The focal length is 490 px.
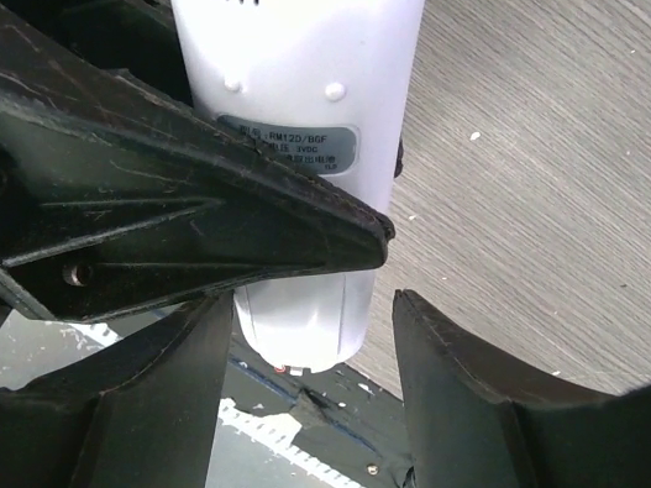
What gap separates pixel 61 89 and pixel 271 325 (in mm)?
92

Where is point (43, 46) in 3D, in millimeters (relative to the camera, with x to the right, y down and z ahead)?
(-46, -32, 77)

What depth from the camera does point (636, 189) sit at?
271 mm

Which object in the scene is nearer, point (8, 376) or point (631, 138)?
point (631, 138)

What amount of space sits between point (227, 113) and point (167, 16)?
2.8cm

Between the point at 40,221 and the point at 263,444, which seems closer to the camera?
the point at 40,221

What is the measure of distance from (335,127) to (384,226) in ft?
0.080

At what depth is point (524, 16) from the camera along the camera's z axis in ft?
0.780

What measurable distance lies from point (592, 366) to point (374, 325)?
0.152 metres

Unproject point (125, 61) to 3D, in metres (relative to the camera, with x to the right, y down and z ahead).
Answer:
(-0.046, -0.042, 0.108)

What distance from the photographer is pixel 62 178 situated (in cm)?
9.6

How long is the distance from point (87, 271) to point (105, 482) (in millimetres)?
65

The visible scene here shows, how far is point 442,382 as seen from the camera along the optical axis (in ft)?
0.291

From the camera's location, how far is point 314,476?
444 mm

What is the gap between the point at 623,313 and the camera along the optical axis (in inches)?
12.23

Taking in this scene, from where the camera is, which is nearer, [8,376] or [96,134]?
[96,134]

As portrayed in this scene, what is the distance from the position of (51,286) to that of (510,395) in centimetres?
9.7

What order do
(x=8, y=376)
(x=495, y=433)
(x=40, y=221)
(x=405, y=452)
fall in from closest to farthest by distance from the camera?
1. (x=495, y=433)
2. (x=40, y=221)
3. (x=405, y=452)
4. (x=8, y=376)

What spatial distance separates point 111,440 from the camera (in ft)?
0.206

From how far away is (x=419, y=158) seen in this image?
28.3 centimetres

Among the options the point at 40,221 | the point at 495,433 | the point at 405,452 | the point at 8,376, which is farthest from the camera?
the point at 8,376

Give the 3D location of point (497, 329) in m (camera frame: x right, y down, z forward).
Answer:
(0.118, 0.059, 0.334)

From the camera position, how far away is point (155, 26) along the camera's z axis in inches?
3.95
